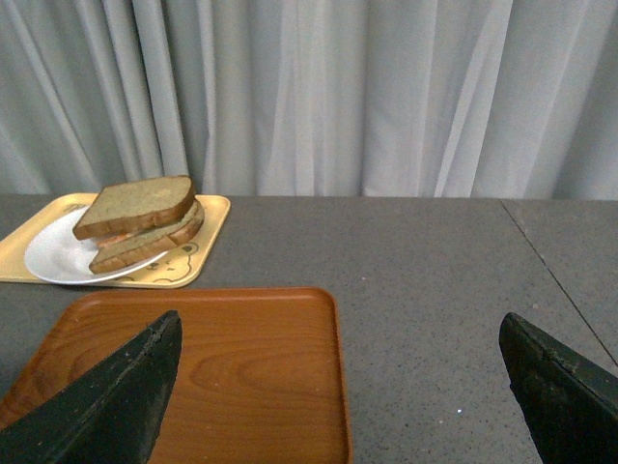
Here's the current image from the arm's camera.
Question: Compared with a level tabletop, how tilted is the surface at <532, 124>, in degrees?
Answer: 86

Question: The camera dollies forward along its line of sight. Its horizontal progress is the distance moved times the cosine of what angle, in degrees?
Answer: 33

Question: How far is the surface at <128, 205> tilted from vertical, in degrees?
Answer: 79

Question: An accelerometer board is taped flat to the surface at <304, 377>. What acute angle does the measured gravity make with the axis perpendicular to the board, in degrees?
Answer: 0

